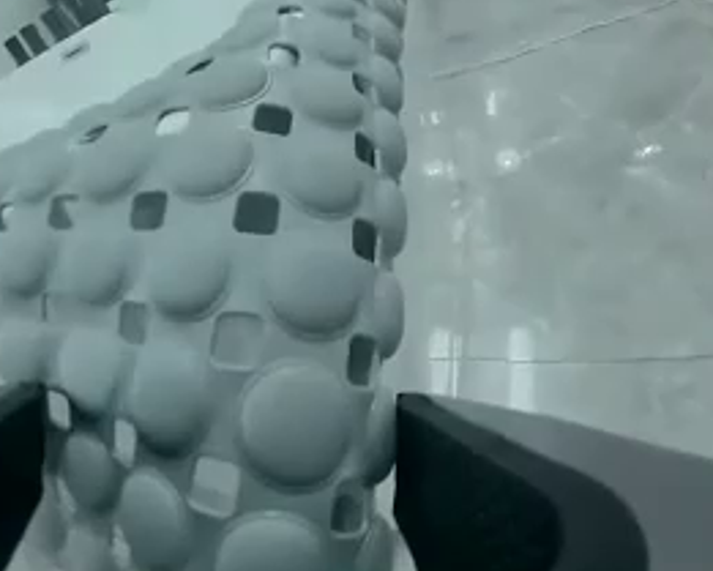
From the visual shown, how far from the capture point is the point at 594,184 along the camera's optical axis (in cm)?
78.7

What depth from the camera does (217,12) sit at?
23.46 inches

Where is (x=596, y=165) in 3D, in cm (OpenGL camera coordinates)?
(49.5, 21.8, -81.2)

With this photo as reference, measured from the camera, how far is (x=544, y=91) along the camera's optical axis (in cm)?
99.3

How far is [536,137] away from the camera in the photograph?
2.962ft

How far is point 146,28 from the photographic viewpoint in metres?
0.630

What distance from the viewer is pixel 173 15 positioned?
0.607 m

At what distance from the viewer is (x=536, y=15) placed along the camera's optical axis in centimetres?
125.3

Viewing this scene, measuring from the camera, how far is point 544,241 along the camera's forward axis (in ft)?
2.457

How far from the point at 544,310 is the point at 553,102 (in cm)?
57.1

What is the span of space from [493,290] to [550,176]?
293mm

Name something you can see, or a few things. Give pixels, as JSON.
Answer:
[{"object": "mat", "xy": [236, 555]}]

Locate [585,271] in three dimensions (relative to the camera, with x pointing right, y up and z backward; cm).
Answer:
(38.1, 1.2, -69.6)
